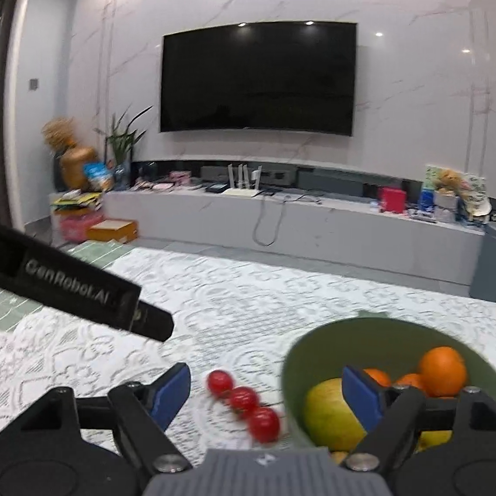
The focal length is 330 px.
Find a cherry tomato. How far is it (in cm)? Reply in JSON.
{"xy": [263, 421], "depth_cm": 26.6}
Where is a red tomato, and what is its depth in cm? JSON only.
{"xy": [244, 400], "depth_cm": 28.8}
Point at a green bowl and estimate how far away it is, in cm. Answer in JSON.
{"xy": [389, 345], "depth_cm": 31.1}
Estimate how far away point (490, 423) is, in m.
0.069
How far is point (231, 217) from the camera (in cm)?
185.1
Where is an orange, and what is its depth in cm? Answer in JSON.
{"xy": [442, 368], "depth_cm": 25.4}
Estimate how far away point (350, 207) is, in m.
1.699
